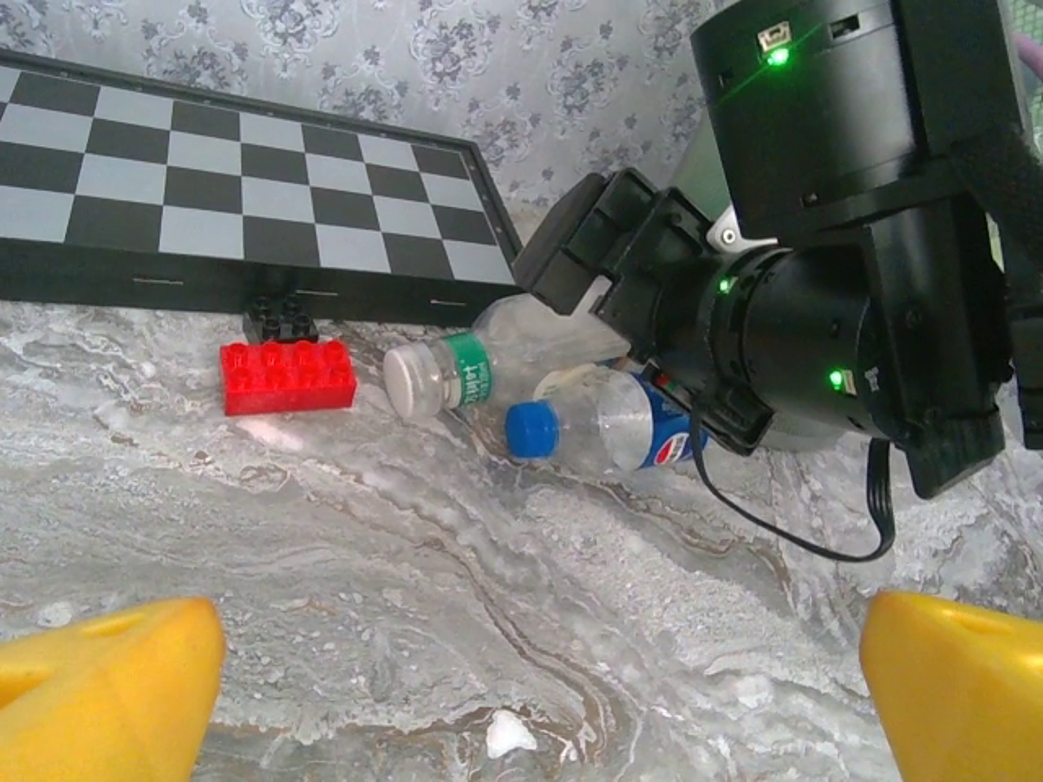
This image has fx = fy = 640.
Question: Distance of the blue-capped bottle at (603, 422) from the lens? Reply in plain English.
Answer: Looks like 33.8 cm.

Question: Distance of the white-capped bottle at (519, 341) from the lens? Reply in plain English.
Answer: Looks like 35.9 cm.

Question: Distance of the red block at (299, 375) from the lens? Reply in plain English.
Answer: Looks like 32.5 cm.

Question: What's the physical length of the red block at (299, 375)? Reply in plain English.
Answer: Estimated 6.2 cm.

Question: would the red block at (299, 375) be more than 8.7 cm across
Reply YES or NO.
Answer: NO

